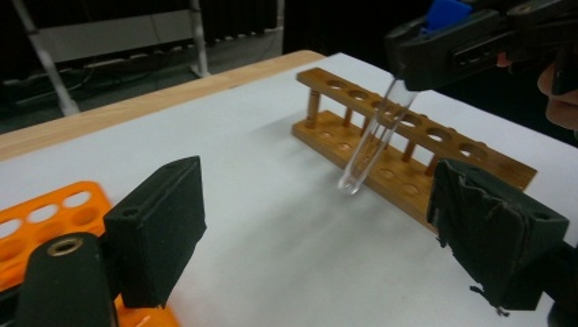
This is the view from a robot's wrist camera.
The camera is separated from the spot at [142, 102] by 47 cm.
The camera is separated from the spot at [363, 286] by 24 cm.
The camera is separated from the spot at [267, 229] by 27 cm.
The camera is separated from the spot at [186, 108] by 43 cm.
